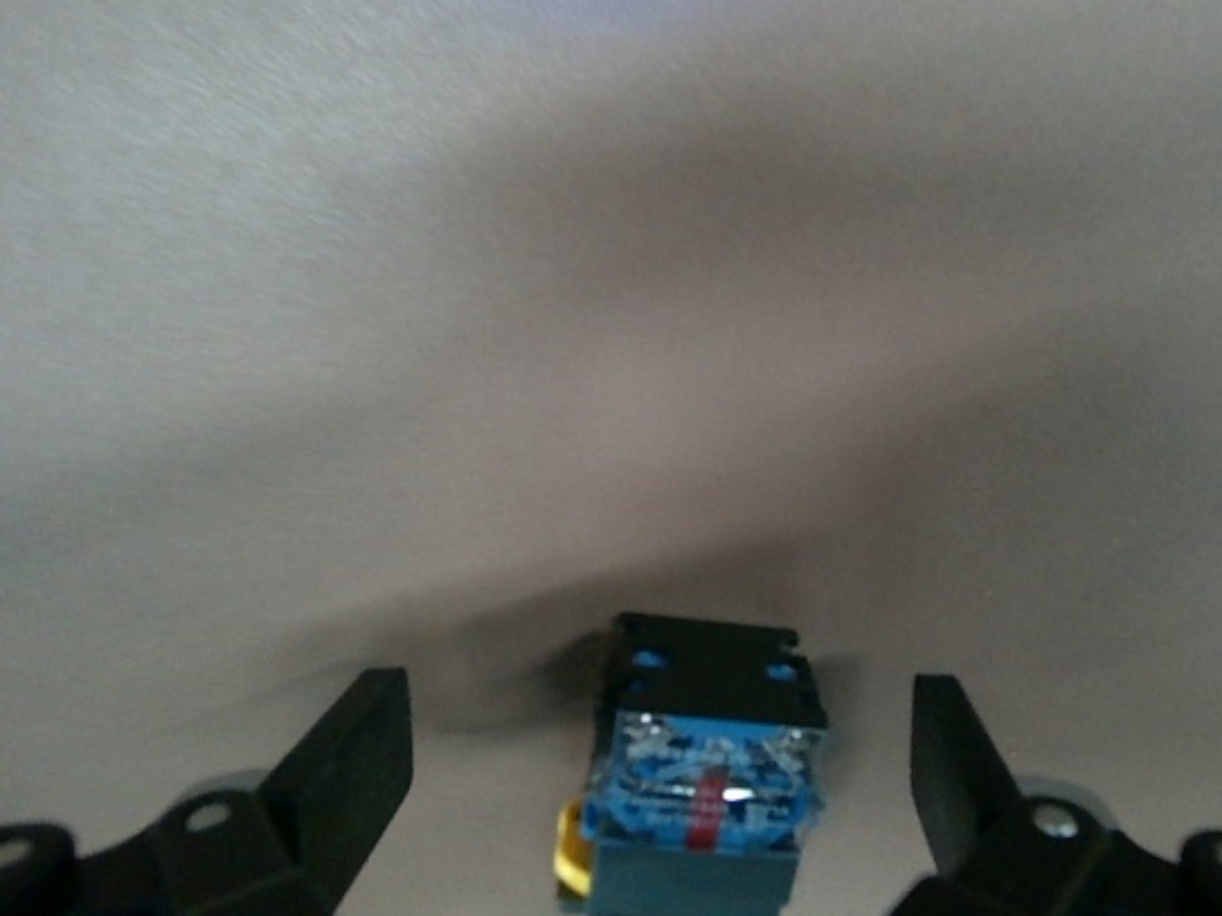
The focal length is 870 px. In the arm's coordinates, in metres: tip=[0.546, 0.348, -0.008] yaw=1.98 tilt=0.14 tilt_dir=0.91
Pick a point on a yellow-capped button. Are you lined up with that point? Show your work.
Yellow-capped button: at (698, 770)
Going straight down, the gripper lands at: (668, 696)
Gap right in the picture ≈ 0.004 m
Gap up in the picture ≈ 0.008 m (measured in the arm's xy plane; from this camera angle, the point appears below the landing spot)
Picture right, in the arm's axes = (cos(yaw), sin(yaw)) = (cos(1.98), sin(1.98)) = (-0.398, 0.917)
Picture up, in the arm's axes = (-sin(yaw), cos(yaw)) = (-0.917, -0.398)
Move = gap right × picture right + gap up × picture up = 0.004 × (-0.398, 0.917) + 0.008 × (-0.917, -0.398) = (-0.009, 0.000) m
Target = tip + move = (0.546, 0.348) + (-0.009, 0.000) = (0.537, 0.348) m
Distance to move = √((-0.009)² + 0.000²) = 0.009 m
Lined up (within 0.02 m)? 0.009 < 0.02, so yes
